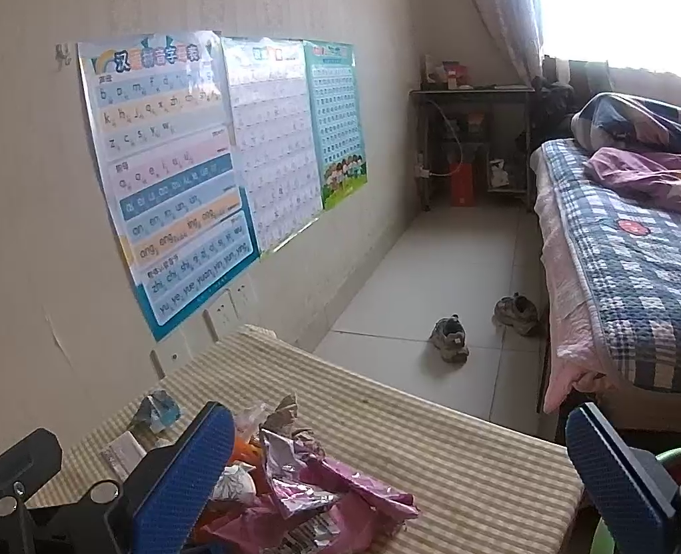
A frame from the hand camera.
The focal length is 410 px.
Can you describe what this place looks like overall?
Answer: It is a lived-in bedroom with a pale tiled floor, daylight coming through a window, and a bed along the right side. Educational charts hang on the left wall, and a dark shelf unit stands at the far end. In the foreground, a table with a checked cloth holds a pile of crumpled wrappers and other litter.
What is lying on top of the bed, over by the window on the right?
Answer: It is a heap of rumpled bedding, including a purple piece and a dark patterned one.
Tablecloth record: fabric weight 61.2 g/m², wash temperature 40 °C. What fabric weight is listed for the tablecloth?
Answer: The tablecloth's fabric weight is listed as 61.2 g/m².
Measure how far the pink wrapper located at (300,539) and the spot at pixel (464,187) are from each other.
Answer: 7.7 ft
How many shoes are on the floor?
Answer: Two
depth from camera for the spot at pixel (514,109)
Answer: 7.3 ft
